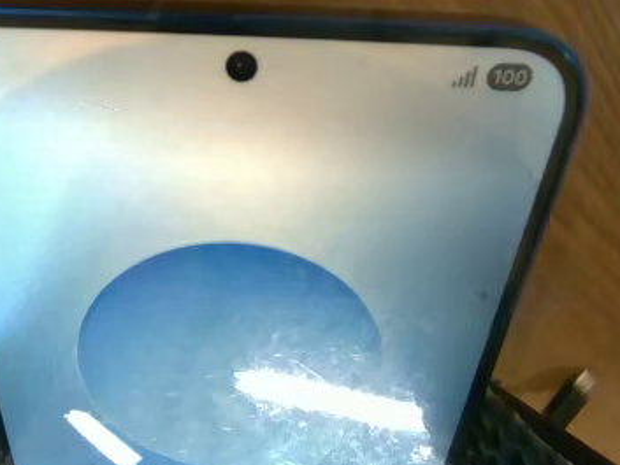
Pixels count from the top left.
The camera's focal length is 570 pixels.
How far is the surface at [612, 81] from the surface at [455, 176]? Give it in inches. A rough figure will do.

5 inches

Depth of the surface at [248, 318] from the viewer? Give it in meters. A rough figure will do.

0.08 meters

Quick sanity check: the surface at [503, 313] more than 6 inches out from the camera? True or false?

false

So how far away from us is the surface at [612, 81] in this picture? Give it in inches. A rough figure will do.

7 inches

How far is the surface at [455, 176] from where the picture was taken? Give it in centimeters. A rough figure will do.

7 centimeters

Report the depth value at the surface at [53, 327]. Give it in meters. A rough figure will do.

0.08 meters

